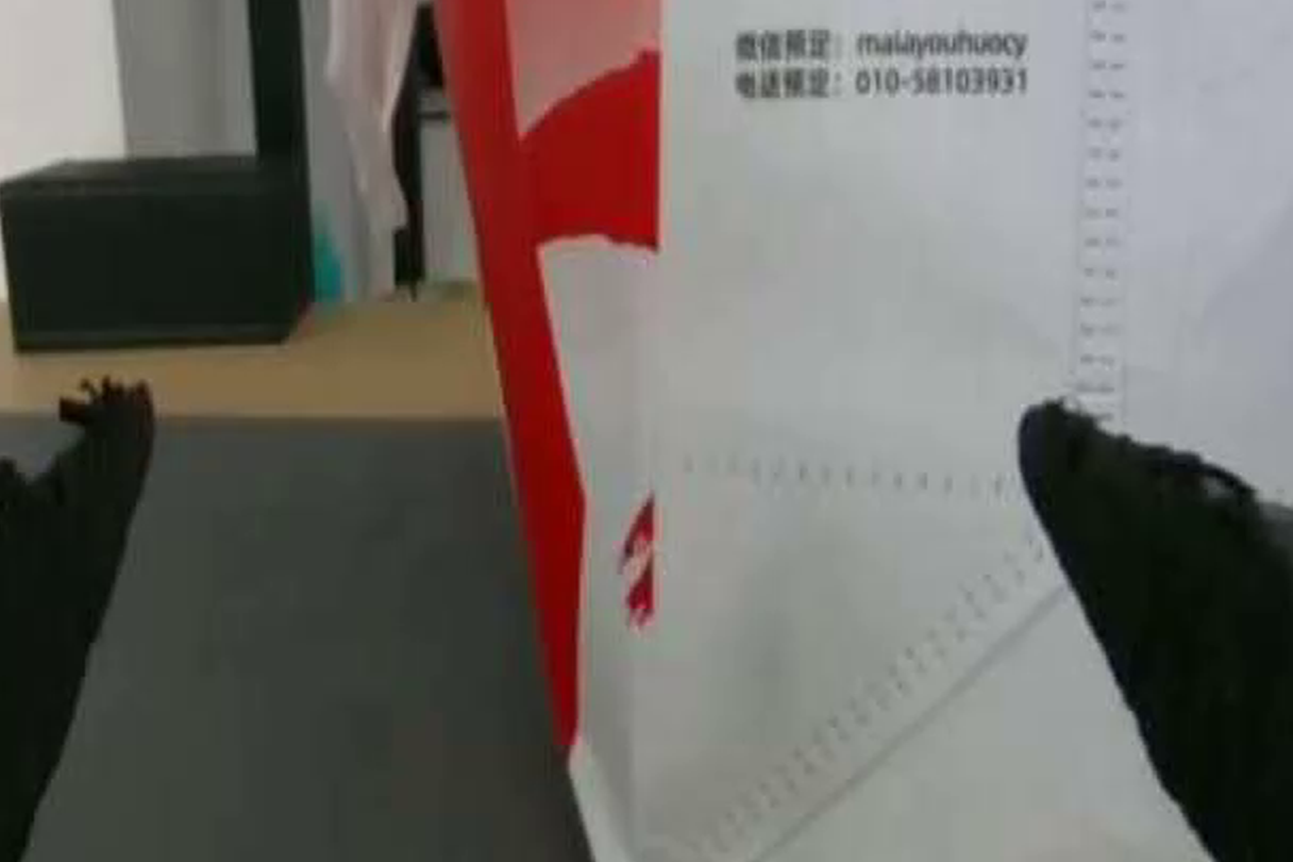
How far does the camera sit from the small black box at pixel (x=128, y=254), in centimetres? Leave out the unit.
73.7
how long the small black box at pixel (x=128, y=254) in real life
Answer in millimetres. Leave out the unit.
213
